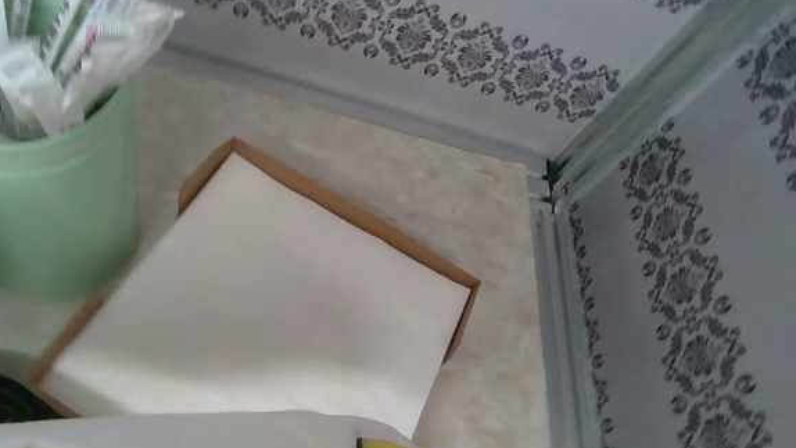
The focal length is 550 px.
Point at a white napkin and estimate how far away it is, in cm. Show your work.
Location: (266, 305)
Edge pixels: (136, 270), (412, 431)
Span in the image = √((412 − 136)² + (431 − 270)²) = 320 px
Real span ≈ 19.8 cm
Depth = focal length × real span ÷ span in the image = 550 × 19.8 ÷ 320 = 34.0 cm
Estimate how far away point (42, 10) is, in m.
0.271
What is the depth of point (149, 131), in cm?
43.6
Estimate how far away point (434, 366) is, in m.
0.363
